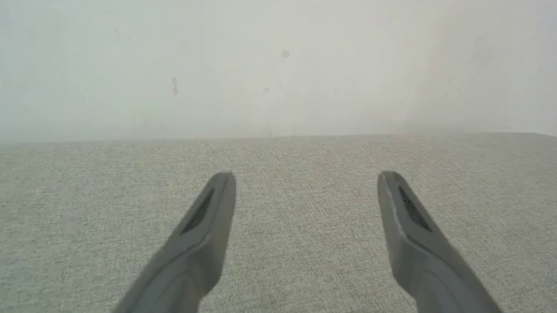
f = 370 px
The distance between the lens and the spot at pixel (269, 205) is 9.6 in.
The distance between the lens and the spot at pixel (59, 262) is 7.4 in.
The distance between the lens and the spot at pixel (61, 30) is 14.3 in.
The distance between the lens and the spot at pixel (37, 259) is 7.4 in.
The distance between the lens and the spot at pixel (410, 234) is 3.1 in.
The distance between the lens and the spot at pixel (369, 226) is 9.1 in.
